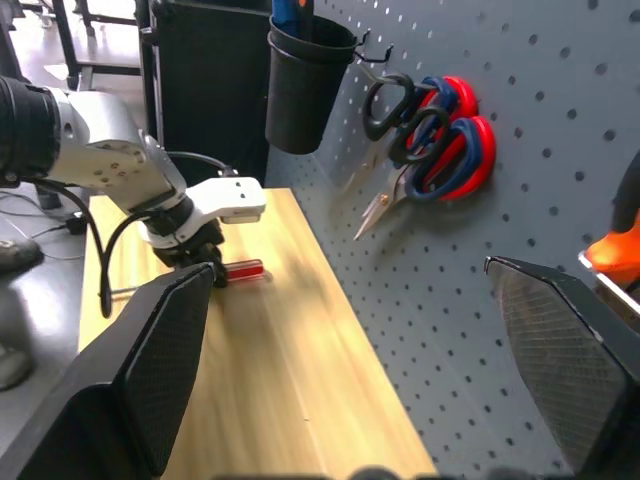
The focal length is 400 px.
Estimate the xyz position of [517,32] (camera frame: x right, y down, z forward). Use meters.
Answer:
(0.123, -0.125, 0.234)

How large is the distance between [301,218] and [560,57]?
0.420 metres

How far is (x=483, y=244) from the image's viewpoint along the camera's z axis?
0.900ft

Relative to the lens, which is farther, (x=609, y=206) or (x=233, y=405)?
(x=233, y=405)

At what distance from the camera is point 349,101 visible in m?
0.432

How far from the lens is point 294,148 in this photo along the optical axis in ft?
1.339

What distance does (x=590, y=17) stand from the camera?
0.196 metres

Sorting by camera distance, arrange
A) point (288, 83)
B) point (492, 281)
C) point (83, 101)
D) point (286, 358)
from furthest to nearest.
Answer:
point (286, 358), point (288, 83), point (83, 101), point (492, 281)

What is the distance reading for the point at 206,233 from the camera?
0.386 m

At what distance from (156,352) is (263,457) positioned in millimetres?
312

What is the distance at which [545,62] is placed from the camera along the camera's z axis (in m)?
0.220

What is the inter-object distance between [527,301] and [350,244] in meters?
0.381

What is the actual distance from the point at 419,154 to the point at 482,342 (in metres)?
0.146

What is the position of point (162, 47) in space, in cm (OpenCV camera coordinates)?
(-26.1, -33.1, 66.9)

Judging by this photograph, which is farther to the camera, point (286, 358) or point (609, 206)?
point (286, 358)

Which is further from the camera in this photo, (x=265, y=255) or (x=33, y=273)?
(x=33, y=273)

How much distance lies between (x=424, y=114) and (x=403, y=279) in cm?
16.6

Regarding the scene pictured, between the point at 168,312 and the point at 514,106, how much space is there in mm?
245

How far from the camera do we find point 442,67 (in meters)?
0.296

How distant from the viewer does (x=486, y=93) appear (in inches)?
10.24

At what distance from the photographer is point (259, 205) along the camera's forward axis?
1.262ft

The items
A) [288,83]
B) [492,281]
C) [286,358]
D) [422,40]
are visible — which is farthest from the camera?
[286,358]

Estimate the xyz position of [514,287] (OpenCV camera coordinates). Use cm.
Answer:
(4.7, 1.1, 9.2)
